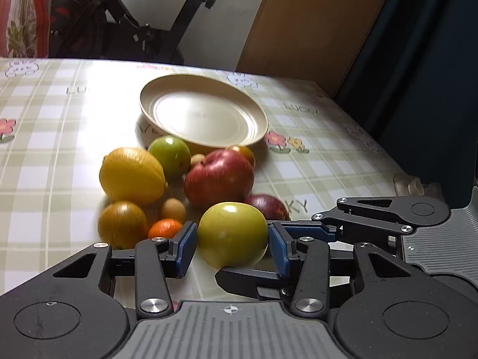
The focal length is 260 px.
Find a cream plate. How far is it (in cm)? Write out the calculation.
Position in the image: (202, 111)
Opposite edges: (140, 94), (267, 127)
Apparent size = sqrt((267 - 140)^2 + (127 - 94)^2) = 131 px
True size: about 19.4 cm
Depth = focal length * true size / apparent size = 260 * 19.4 / 131 = 38.5 cm
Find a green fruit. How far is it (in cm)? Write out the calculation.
Position in the image: (232, 230)
Opposite edges: (231, 202), (234, 266)
Apparent size = sqrt((234 - 231)^2 + (266 - 202)^2) = 64 px
True size: about 3.8 cm
Depth = focal length * true size / apparent size = 260 * 3.8 / 64 = 15.4 cm
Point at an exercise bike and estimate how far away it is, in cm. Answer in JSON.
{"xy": [81, 31], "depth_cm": 95.8}
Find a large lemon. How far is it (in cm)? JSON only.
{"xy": [132, 174], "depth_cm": 21.8}
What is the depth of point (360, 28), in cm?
61.5
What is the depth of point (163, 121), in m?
0.350
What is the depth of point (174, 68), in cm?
51.0
